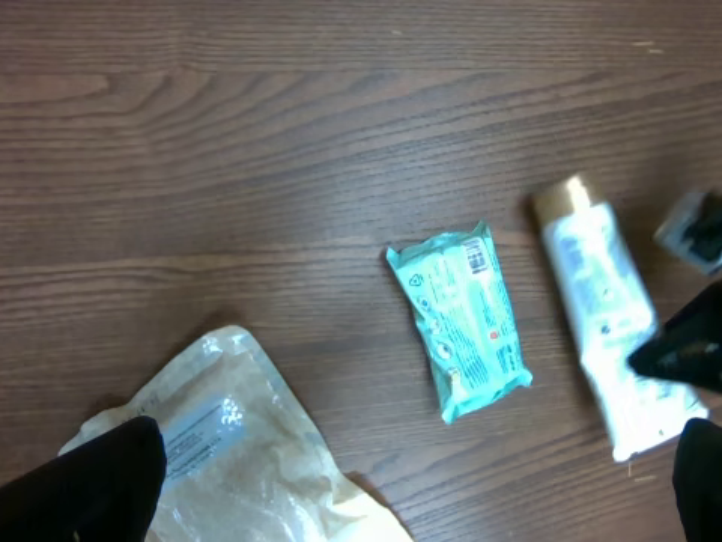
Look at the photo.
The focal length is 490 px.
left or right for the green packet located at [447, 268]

right

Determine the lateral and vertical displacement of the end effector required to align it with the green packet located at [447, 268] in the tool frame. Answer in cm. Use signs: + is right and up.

2.5, -7.7

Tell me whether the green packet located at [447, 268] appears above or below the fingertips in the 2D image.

above

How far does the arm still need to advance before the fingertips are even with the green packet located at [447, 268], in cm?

24.0

